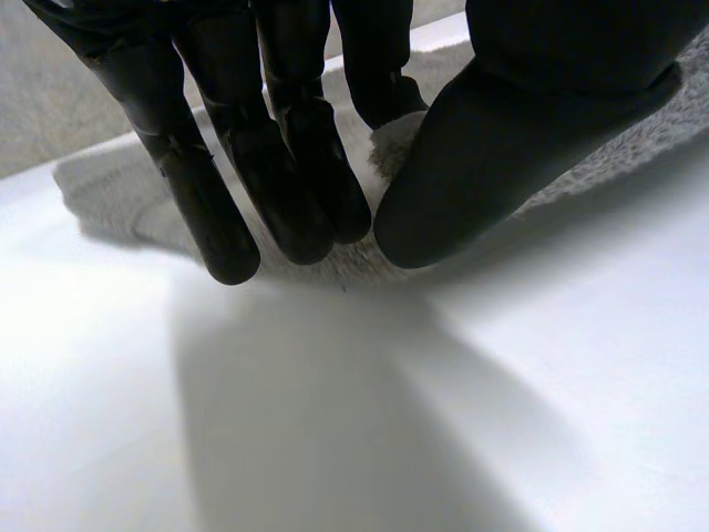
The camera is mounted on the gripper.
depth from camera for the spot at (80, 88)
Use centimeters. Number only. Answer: 52.9
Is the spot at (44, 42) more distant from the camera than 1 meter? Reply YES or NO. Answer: NO
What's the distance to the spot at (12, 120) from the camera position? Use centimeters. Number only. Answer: 51.5
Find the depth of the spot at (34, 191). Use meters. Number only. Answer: 0.438
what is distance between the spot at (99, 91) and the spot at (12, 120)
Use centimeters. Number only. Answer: 10.2
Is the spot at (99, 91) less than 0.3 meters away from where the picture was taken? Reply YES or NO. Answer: NO
